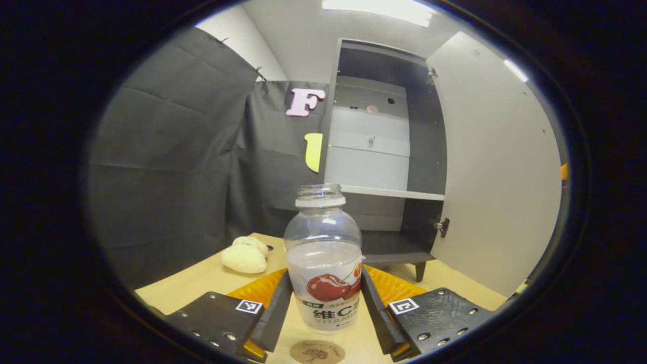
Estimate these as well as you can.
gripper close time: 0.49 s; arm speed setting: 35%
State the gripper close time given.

0.49 s

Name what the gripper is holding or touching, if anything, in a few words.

a clear plastic bottle

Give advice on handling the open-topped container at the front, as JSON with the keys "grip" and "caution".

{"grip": "hold it gently around the sides", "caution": "keep it upright, as it has no cap, and avoid squeezing the thin plastic"}

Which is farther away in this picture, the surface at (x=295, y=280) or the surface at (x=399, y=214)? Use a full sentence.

Between the surface at (x=295, y=280) and the surface at (x=399, y=214), the object deeper in the scene is the surface at (x=399, y=214).

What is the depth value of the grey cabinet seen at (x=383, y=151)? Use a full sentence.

The grey cabinet seen at (x=383, y=151) sits 46.0 centimetres from the camera.

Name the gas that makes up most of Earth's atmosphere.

nitrogen

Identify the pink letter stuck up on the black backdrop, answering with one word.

F

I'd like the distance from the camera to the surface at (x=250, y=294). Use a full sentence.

From where the picture was taken, the surface at (x=250, y=294) is about 8.2 centimetres away.

